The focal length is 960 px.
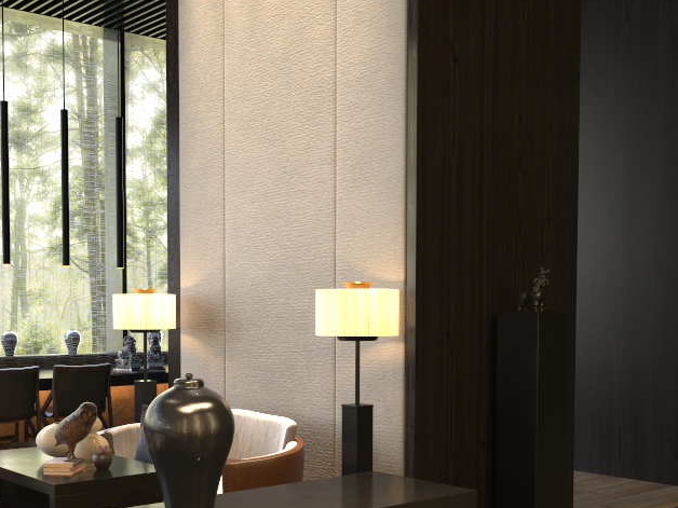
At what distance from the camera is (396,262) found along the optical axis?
4543 millimetres

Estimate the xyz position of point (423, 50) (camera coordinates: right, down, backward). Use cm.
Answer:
(38, -92, -450)

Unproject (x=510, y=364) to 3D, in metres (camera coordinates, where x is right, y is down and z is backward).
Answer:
(0.83, 0.53, -4.65)

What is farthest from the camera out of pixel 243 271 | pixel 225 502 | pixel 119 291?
pixel 119 291

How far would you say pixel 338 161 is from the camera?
16.0 feet

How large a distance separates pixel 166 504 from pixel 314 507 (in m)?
0.54

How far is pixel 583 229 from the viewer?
24.0 ft

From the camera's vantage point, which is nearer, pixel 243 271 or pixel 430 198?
pixel 430 198

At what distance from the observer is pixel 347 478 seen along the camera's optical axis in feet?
12.9

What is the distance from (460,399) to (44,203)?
5.58 metres

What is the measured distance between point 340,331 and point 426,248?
62 centimetres

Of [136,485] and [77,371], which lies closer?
[136,485]

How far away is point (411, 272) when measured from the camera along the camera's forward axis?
4452 mm

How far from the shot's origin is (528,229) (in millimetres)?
4989

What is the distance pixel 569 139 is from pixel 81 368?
12.2ft

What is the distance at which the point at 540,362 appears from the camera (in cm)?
455

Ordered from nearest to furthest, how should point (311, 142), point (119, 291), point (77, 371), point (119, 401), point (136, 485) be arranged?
point (136, 485) → point (311, 142) → point (77, 371) → point (119, 401) → point (119, 291)

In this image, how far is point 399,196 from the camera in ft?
14.9

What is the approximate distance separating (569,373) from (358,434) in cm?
150

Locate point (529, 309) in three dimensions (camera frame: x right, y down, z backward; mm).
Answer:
(976, 287, -4979)

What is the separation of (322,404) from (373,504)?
1499 mm

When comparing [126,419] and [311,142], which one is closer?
[311,142]

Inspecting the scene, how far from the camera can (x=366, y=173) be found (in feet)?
15.5
